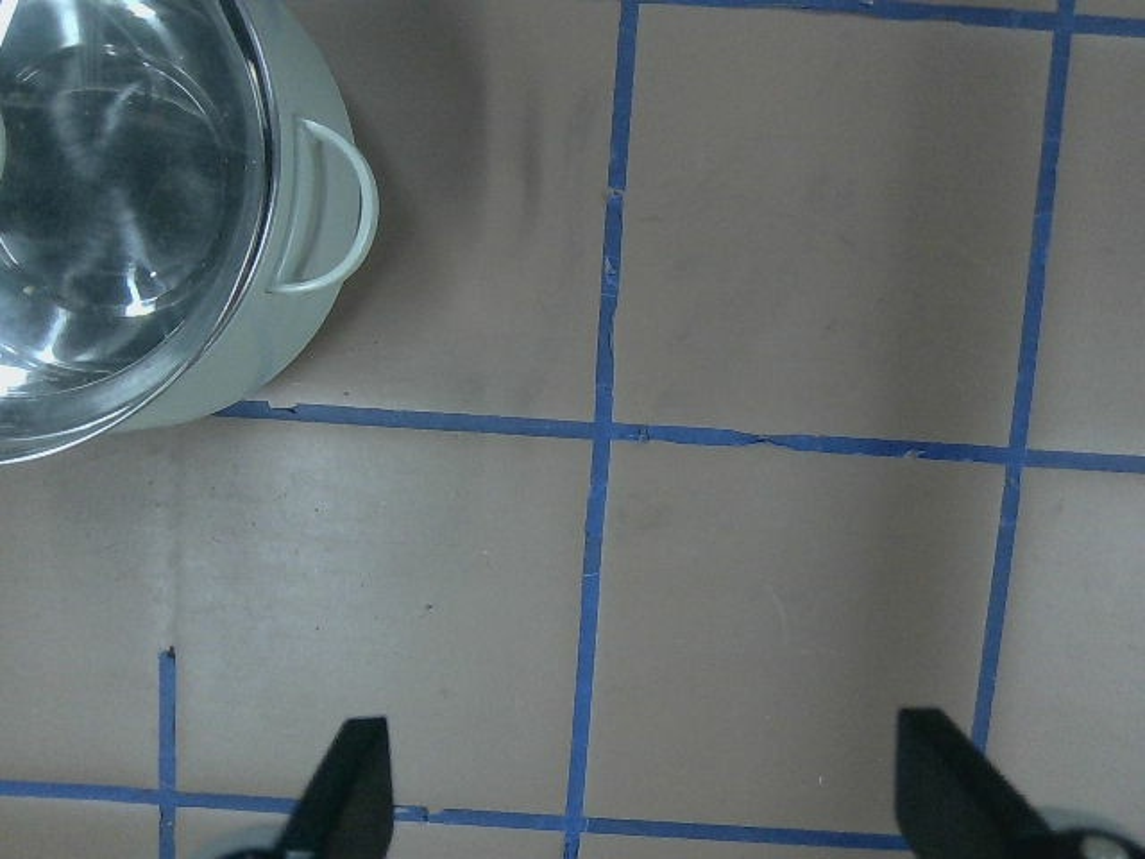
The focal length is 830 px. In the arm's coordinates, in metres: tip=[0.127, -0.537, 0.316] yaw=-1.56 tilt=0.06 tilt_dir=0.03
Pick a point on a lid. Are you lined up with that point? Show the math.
Lid: at (133, 129)
Going straight down, the gripper lands at: (600, 504)
Offset right in the image ≈ -0.221 m
Offset up in the image ≈ 0.195 m
Image right, in the arm's axes = (cos(yaw), sin(yaw)) = (cos(-1.56), sin(-1.56)) = (0.011, -1.000)
Image up, in the arm's axes = (-sin(yaw), cos(yaw)) = (1.000, 0.011)
Move = offset right × image right + offset up × image up = -0.221 × (0.011, -1.000) + 0.195 × (1.000, 0.011) = (0.193, 0.223) m
New position = tip + move = (0.127, -0.537) + (0.193, 0.223) = (0.320, -0.314) m
Distance to move = √(0.193² + 0.223²) = 0.295 m
Lined up (within 0.02 m)? 0.295 ≥ 0.02, so no
